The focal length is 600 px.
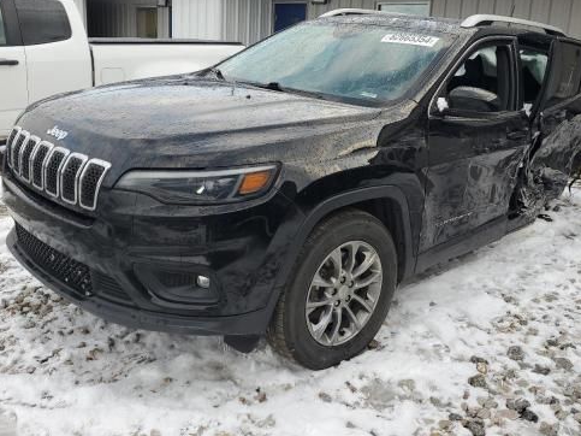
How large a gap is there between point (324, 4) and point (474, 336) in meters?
10.1

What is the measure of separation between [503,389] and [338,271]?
104 centimetres

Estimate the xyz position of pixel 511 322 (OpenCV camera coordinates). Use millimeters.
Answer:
(1376, 647, 3686)

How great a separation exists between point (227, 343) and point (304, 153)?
953 mm

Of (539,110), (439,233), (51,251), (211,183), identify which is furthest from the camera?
(539,110)

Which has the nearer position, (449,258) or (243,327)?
(243,327)

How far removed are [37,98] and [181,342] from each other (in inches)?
180

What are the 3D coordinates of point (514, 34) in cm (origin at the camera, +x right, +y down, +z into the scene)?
(154, -126, 404)

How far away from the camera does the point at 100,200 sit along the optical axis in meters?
2.55

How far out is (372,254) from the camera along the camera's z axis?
3.05m

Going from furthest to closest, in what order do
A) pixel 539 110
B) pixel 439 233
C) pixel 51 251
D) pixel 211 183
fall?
pixel 539 110, pixel 439 233, pixel 51 251, pixel 211 183

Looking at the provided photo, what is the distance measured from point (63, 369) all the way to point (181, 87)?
165 cm

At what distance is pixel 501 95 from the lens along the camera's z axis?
3.98 m

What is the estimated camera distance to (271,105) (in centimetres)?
309

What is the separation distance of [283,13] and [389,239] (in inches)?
450

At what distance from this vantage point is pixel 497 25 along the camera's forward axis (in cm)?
394

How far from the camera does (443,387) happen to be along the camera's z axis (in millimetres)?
2982

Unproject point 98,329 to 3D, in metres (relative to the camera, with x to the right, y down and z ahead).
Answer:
(-1.06, 0.62, 3.41)

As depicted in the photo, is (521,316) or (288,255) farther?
(521,316)

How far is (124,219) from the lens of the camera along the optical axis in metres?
2.50

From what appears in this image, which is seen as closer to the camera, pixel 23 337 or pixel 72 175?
pixel 72 175

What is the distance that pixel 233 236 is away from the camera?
97.5 inches

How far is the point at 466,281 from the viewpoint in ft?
13.8
